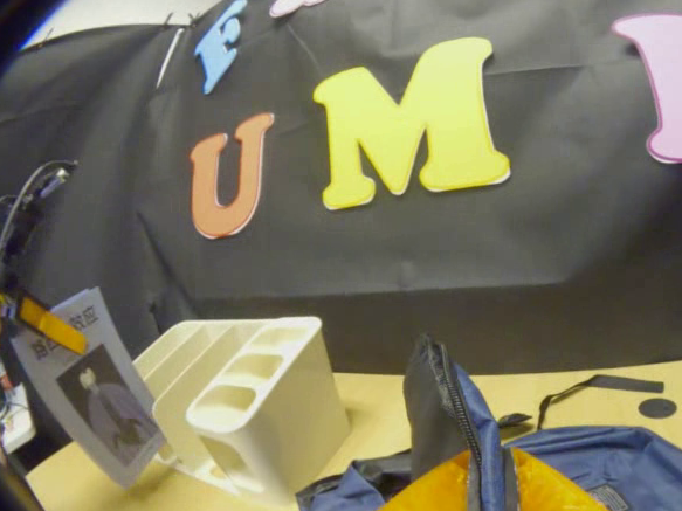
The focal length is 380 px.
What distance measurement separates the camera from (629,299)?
426mm

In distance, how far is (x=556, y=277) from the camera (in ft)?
1.578

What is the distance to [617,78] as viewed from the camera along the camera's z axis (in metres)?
0.385

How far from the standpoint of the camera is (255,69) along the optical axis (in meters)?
0.857

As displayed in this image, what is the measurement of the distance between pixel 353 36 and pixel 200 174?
56.1 cm

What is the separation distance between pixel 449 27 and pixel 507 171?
35.5cm

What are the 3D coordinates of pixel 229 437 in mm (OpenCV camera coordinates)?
(-137, 199, 336)

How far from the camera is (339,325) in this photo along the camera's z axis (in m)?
0.717

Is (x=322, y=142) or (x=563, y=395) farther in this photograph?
(x=322, y=142)

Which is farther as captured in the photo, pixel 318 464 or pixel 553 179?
pixel 553 179

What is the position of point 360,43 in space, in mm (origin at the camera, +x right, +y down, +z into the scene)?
(-13, -492, 666)

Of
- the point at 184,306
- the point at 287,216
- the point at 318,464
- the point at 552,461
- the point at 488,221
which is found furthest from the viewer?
the point at 184,306

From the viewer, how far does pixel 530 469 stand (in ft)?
0.317

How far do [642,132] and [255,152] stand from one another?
30.51 inches

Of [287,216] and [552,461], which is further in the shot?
[287,216]

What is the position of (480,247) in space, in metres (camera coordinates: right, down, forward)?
(0.215, -0.016, 0.549)

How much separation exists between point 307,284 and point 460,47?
1.902 feet

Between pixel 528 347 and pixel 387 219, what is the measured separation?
34.6 cm

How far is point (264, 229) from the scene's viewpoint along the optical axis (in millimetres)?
818

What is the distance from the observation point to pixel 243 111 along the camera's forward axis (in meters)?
0.874

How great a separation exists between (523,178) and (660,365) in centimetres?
43.5

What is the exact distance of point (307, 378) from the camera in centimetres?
45.9

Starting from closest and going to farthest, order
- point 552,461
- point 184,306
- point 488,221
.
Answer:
1. point 552,461
2. point 488,221
3. point 184,306
